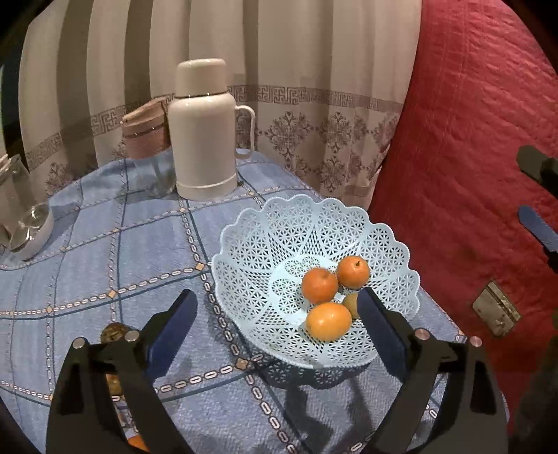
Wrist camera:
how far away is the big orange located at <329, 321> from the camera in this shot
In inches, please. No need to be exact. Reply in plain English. Maybe 7 inches.
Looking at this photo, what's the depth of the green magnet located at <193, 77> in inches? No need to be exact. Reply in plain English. I don't see a green magnet.
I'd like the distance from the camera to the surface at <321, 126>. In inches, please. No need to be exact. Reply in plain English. 26 inches.
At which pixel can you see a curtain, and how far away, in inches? <314, 70>, 21 inches
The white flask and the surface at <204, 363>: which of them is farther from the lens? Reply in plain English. The farther one is the white flask.
